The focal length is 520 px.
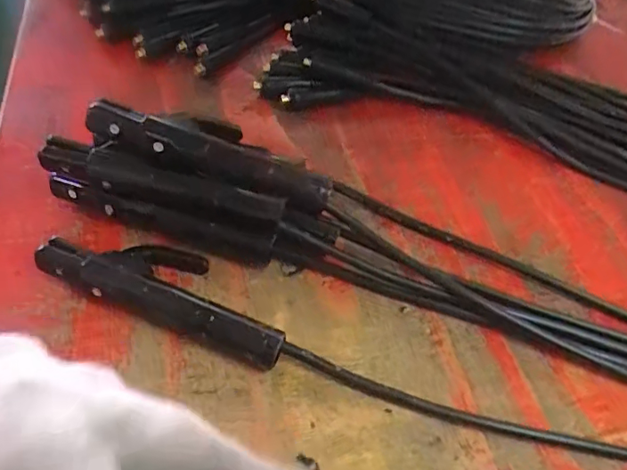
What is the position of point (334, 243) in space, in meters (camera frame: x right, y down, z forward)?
(0.016, 0.007, 0.423)

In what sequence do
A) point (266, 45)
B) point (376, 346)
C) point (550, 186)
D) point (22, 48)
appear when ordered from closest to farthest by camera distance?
point (376, 346) → point (550, 186) → point (266, 45) → point (22, 48)

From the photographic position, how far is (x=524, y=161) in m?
0.538

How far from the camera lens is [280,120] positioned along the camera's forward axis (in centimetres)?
54.7

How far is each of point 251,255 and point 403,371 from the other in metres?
0.147

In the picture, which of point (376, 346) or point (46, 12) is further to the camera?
point (46, 12)

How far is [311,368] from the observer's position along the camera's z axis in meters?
0.372

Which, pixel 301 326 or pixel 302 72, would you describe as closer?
pixel 301 326

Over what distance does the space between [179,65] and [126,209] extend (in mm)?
255

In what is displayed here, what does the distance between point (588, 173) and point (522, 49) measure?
0.212 meters

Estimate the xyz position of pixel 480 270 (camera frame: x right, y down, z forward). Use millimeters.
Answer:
(139, 29, 447)

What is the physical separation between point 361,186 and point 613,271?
0.231 metres

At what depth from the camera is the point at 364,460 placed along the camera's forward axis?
0.344 metres

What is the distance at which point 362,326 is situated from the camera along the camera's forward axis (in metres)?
0.403

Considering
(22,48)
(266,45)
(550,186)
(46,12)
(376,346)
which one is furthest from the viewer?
(22,48)

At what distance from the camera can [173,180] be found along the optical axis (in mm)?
388

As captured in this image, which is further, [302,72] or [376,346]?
[302,72]

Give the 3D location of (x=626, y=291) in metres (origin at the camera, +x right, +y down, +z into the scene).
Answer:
(0.265, 0.048, 0.465)

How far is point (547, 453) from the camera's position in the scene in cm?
36.3

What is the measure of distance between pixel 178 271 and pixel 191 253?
0.018 meters

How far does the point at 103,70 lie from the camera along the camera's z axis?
72.7 centimetres

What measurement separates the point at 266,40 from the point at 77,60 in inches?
13.17

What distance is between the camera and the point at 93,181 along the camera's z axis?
391 mm
